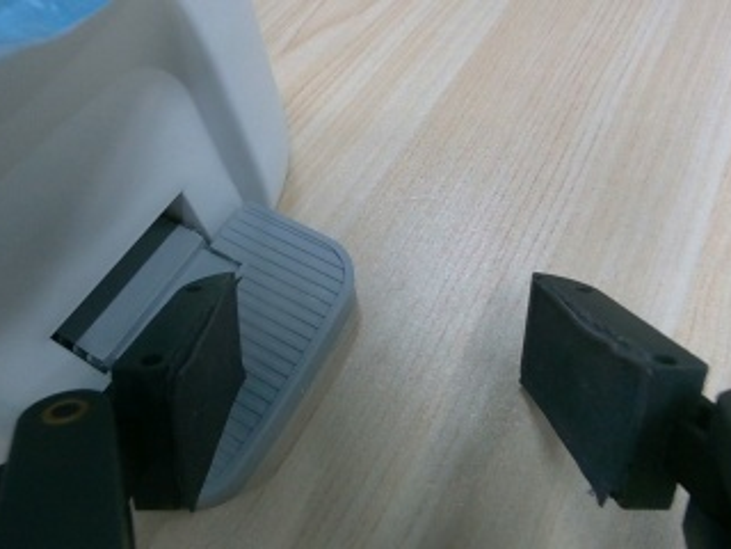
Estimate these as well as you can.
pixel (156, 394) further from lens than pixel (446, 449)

no

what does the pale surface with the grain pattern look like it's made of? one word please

wood

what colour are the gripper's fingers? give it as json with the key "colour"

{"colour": "black"}

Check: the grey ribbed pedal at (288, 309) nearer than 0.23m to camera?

yes

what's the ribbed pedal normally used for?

pressing with a foot

